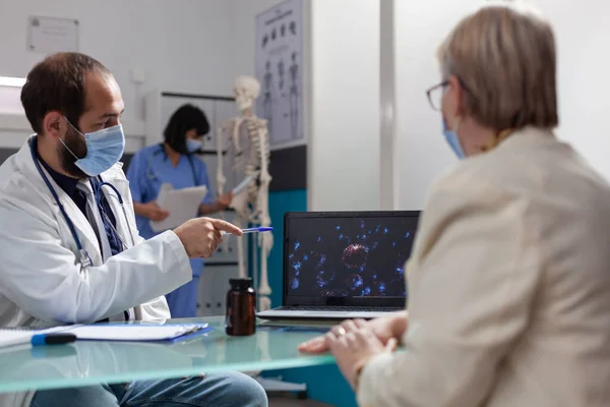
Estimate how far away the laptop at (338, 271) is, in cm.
176.4
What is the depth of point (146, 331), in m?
1.491
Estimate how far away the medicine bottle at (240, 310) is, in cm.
150.3
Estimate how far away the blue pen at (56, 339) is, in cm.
141.4
